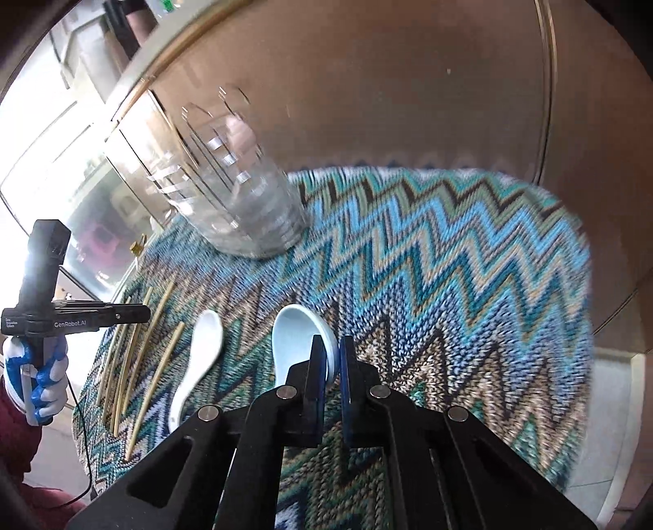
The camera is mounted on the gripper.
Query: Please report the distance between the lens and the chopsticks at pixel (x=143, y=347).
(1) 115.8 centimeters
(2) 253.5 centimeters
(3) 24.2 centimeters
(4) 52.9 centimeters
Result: (3)
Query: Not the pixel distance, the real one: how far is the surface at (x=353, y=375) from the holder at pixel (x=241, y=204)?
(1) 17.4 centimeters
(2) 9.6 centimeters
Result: (1)
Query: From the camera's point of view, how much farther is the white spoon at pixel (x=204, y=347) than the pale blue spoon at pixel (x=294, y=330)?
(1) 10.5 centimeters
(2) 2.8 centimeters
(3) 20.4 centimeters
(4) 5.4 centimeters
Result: (4)
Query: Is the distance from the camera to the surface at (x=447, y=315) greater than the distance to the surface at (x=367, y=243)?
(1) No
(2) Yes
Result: (1)
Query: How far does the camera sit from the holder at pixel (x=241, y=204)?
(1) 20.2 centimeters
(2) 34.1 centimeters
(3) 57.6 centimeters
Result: (1)
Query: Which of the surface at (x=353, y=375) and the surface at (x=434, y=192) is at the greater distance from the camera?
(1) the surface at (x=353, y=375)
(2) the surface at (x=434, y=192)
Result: (2)
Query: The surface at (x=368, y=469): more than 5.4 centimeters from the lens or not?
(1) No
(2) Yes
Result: (2)
